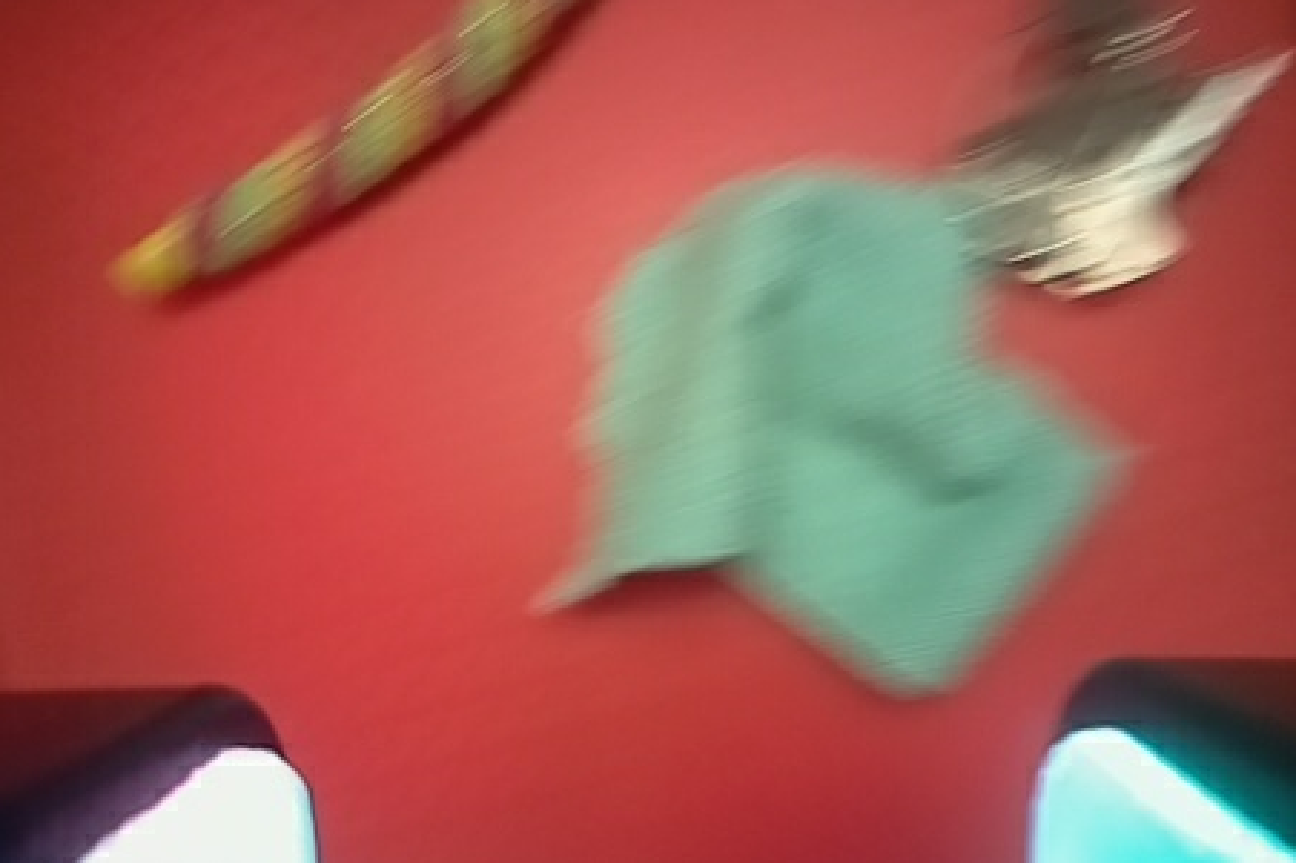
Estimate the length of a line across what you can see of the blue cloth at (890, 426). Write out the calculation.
Physical size ≈ 10.7 cm
Opposite edges: (599, 359), (1111, 477)
Apparent size = √((1111 - 599)² + (477 - 359)²) = 525 px
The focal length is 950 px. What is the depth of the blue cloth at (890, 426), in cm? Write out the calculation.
Distance from the camera = focal length · physical size / apparent size = 950 · 10.7 / 525 = 19.4 cm
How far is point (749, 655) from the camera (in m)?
0.192
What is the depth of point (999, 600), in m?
0.187
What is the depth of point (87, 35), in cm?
21.8
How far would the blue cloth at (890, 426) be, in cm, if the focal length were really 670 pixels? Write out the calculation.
Distance from the camera = focal length · physical size / apparent size = 670 · 10.7 / 525 = 13.7 cm
